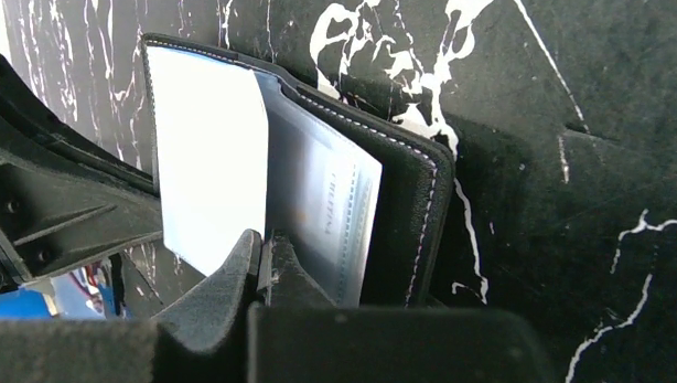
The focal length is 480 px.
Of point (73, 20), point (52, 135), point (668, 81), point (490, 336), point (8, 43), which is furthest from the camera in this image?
point (8, 43)

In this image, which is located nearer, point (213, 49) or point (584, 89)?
point (584, 89)

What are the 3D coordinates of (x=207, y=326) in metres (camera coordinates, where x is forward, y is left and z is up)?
(0.073, 0.021, -0.021)

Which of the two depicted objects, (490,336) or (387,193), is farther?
(387,193)

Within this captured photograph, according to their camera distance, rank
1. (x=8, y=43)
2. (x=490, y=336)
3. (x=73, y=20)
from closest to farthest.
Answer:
(x=490, y=336), (x=73, y=20), (x=8, y=43)

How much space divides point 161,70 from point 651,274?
16.9 cm

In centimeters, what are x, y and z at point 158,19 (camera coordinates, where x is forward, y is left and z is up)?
(22.2, 8.7, 8.3)

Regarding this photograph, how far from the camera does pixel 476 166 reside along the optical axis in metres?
0.12

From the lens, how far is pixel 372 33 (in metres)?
0.13

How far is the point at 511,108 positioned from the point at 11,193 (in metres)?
0.21

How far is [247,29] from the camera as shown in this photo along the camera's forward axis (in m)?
0.17

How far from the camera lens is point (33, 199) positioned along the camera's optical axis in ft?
0.69

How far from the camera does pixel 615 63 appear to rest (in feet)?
0.30

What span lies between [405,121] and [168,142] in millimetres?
113

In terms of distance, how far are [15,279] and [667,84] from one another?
0.836 feet

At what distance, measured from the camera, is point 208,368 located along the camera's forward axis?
0.04m

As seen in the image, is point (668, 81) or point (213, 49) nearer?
point (668, 81)

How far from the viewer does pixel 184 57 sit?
174 millimetres

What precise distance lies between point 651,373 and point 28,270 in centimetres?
23.6

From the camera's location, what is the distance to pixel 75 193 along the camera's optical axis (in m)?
0.21

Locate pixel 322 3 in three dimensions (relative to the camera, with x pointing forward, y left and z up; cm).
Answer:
(14.0, 0.5, 5.5)

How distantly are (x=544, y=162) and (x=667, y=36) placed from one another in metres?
0.03

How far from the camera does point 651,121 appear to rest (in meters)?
0.09
